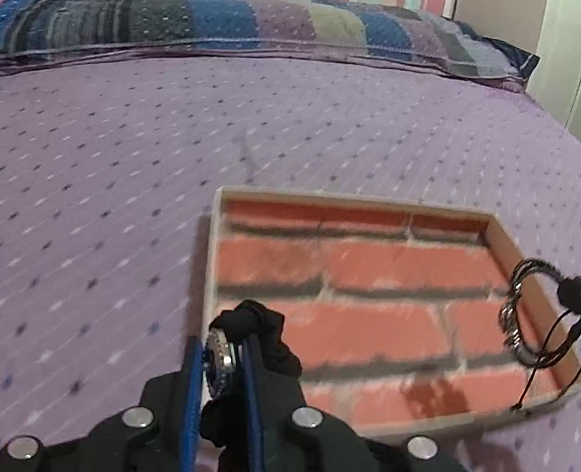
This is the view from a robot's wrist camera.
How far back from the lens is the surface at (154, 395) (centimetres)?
Around 7.9 centimetres.
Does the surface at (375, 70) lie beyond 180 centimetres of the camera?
no
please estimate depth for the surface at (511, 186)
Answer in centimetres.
It's roughly 57.7 centimetres from the lens.
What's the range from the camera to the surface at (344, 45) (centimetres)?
97.0 centimetres or so.
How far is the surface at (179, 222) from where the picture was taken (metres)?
Looks like 0.370 metres.
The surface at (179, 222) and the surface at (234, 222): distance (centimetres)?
Straight line: 5.5 centimetres.
